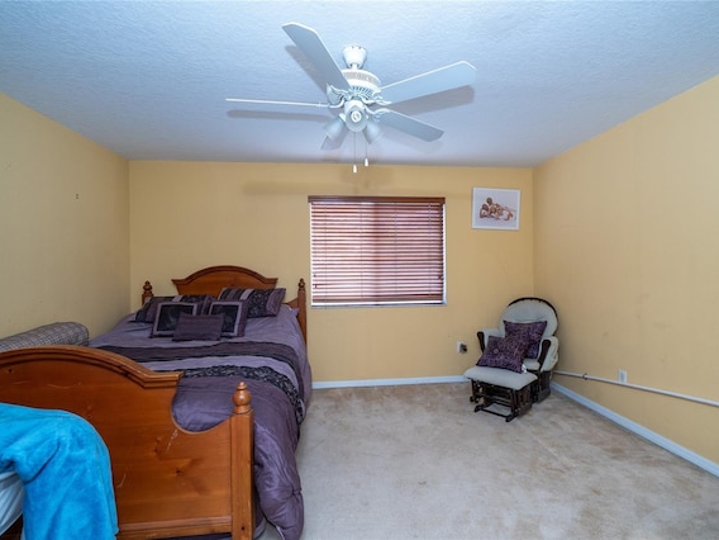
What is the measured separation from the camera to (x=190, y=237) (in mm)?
3893

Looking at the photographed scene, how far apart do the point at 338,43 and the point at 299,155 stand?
190 centimetres

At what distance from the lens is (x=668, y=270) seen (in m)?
2.43

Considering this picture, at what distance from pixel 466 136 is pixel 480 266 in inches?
62.2

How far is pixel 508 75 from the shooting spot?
6.76 feet

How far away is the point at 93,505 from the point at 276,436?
76 centimetres

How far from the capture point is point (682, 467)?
2213 mm

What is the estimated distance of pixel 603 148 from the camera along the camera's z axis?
3.00 m

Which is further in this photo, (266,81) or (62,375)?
(266,81)

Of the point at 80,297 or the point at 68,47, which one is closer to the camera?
the point at 68,47

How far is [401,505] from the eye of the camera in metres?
1.99

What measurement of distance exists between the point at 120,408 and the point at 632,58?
3.03 m

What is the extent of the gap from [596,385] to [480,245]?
177 centimetres

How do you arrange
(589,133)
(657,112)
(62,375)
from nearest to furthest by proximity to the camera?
(62,375) < (657,112) < (589,133)

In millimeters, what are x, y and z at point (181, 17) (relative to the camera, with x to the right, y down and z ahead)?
(-762, -1088, 1632)

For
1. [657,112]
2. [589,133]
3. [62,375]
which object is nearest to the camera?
[62,375]

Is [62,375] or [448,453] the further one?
[448,453]

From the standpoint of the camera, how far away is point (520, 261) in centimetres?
415

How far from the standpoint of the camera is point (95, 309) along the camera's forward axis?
3.30 meters

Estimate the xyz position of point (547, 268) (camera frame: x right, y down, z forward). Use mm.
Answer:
(2031, -19, 3875)

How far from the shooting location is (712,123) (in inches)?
83.4

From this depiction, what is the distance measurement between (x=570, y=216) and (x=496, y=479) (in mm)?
2513

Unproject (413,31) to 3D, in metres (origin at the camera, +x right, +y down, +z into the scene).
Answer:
(0.25, -1.10, 1.69)
